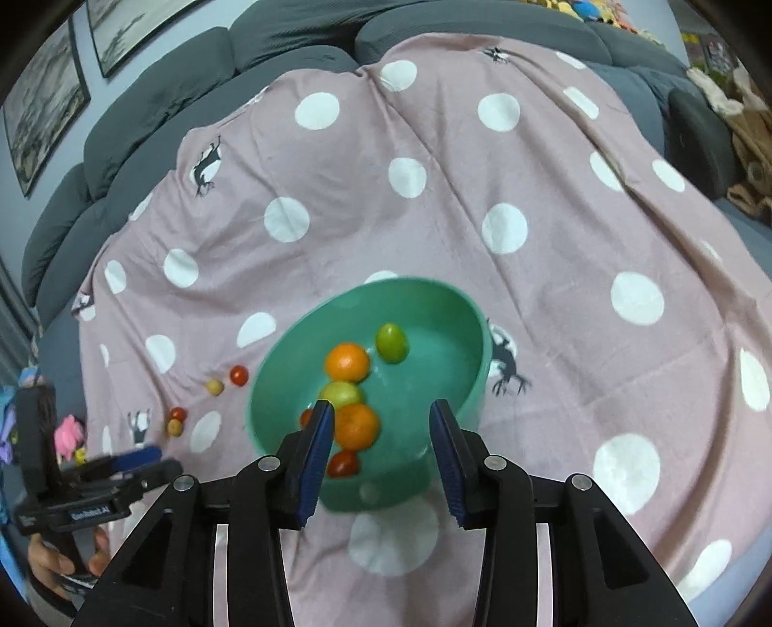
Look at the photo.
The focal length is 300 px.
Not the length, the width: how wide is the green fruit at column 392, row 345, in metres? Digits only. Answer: 0.032
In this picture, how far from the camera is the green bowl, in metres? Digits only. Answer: 0.280
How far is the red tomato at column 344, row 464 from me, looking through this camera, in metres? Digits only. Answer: 0.218
